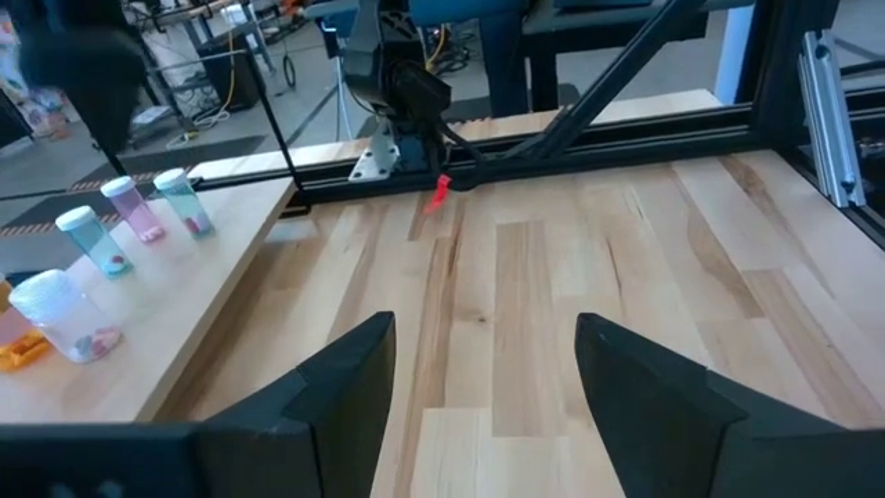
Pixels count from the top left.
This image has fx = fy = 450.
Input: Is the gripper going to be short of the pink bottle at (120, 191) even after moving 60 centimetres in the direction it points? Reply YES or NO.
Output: NO.
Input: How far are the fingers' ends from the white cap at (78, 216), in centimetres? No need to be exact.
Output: Measured at the fingertips, my distance to the white cap at (78, 216) is 41 centimetres.
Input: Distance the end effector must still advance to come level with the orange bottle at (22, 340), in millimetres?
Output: Projected onto the approach axis, the distance from the fingertips to the orange bottle at (22, 340) comes to 181 millimetres.
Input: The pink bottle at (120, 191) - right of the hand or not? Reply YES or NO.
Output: NO.
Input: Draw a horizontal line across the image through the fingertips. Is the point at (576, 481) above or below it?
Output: In the image, the point at (576, 481) is below the fingertips.
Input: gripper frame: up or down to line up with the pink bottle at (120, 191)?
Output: In the tool frame, the vertical direction toward the pink bottle at (120, 191) is down.
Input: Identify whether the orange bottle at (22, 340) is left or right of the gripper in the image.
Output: Horizontally, the orange bottle at (22, 340) is offset from the gripper to the left.
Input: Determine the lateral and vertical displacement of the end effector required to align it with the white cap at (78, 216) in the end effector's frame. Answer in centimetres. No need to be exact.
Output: The alignment correction needed for the white cap at (78, 216) in the tool frame is 32 centimetres to the left and 4 centimetres down.
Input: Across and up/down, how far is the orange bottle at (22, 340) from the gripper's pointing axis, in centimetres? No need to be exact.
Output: The alignment correction needed for the orange bottle at (22, 340) in the tool frame is 32 centimetres to the left and 11 centimetres down.
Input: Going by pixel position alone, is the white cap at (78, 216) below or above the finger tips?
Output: In the image, the white cap at (78, 216) is above the finger tips.
